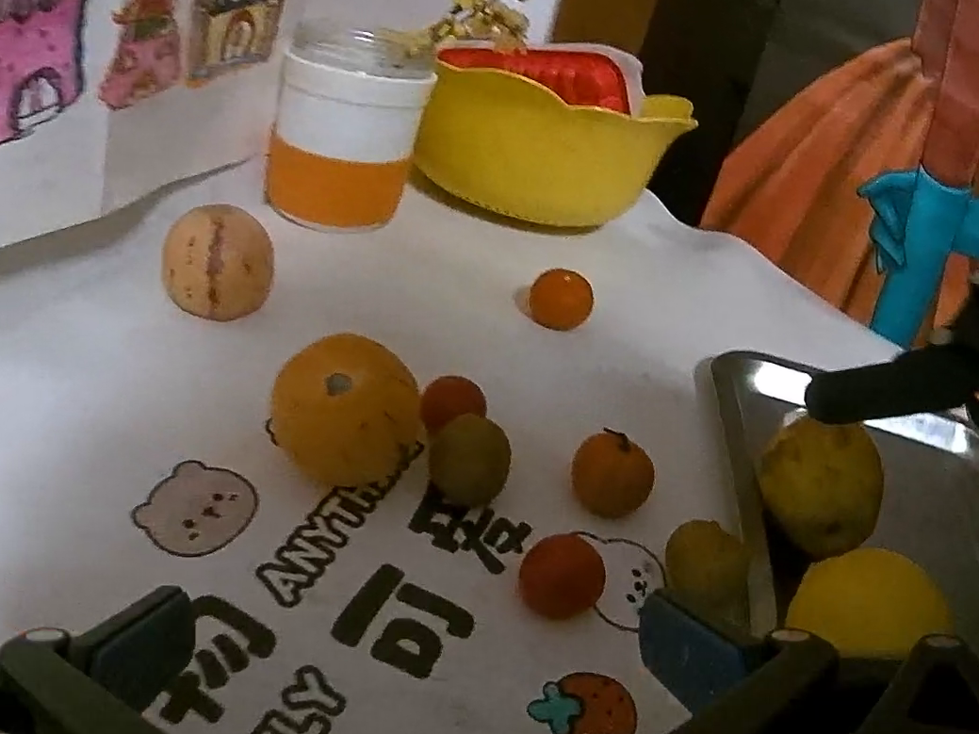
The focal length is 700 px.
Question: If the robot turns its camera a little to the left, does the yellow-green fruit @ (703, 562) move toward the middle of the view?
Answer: no

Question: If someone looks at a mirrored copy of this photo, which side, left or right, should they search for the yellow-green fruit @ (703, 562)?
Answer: left

